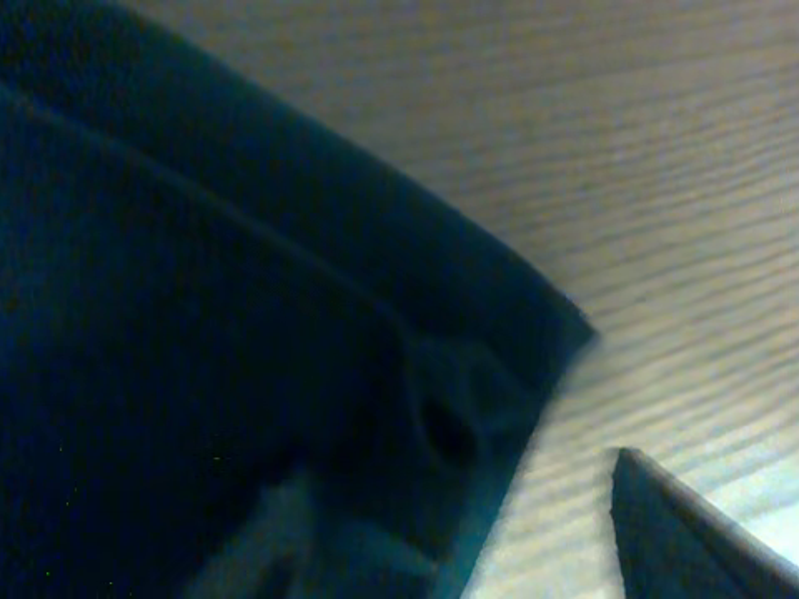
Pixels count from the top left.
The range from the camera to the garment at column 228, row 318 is 9.8 cm.
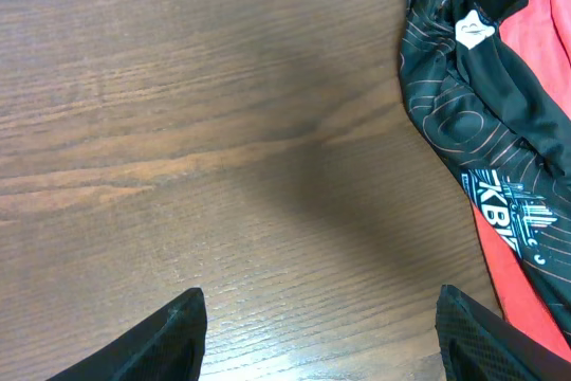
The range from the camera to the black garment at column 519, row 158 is 26.4 cm.
